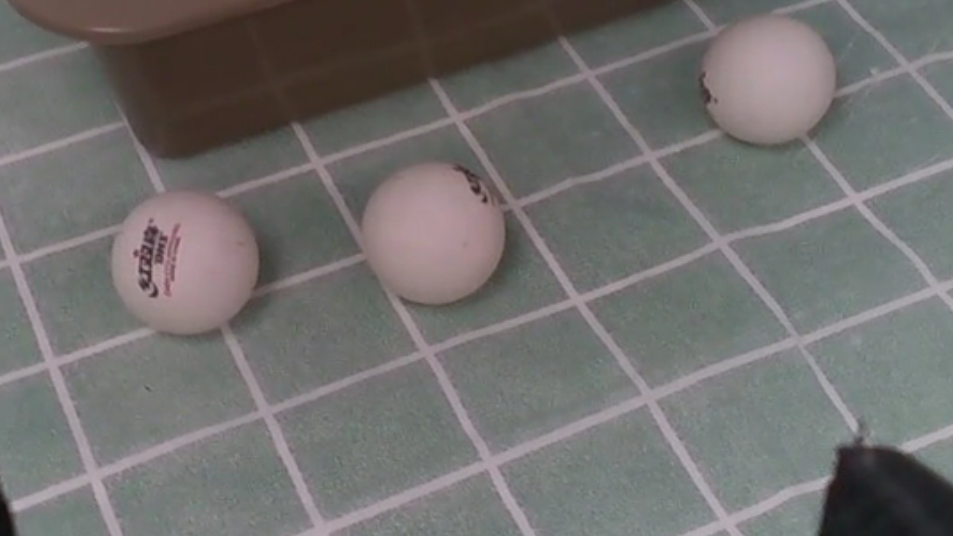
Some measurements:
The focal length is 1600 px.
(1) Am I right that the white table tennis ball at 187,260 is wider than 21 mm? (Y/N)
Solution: Y
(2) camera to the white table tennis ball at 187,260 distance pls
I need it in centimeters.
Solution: 41.9 cm
